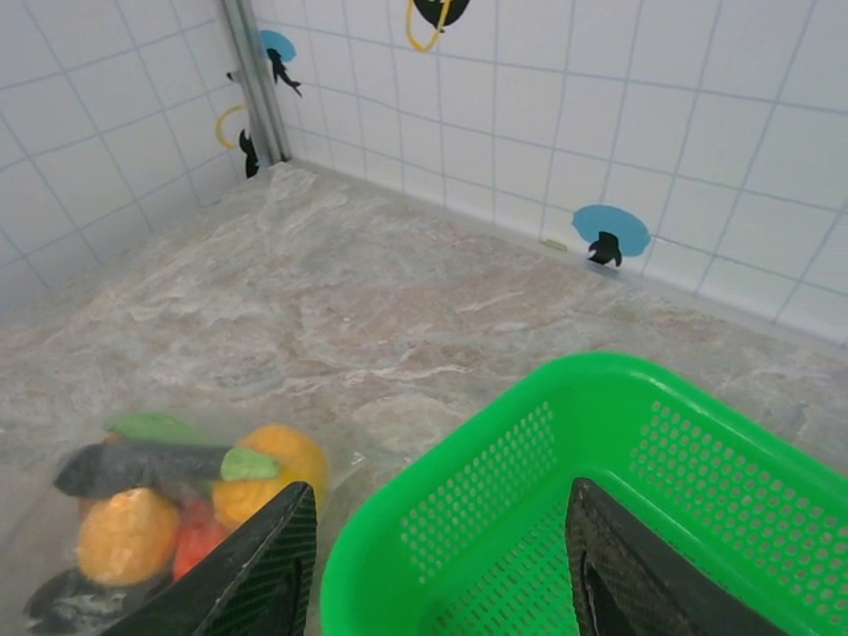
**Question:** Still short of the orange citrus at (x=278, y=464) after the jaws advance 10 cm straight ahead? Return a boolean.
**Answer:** True

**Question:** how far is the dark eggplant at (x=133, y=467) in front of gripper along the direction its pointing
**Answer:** 19.5 cm

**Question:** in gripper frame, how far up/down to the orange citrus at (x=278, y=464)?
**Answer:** Down: 15.3 cm

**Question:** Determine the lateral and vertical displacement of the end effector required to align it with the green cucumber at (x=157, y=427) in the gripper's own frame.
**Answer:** Left: 20.6 cm and down: 16.5 cm

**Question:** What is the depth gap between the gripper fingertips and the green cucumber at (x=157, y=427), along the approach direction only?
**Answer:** 23.4 cm

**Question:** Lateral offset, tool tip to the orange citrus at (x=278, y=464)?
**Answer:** Left: 9.9 cm

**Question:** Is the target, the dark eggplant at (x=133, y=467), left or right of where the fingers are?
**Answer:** Left

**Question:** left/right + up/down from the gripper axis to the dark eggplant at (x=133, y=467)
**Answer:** Left: 20.4 cm and down: 16.9 cm

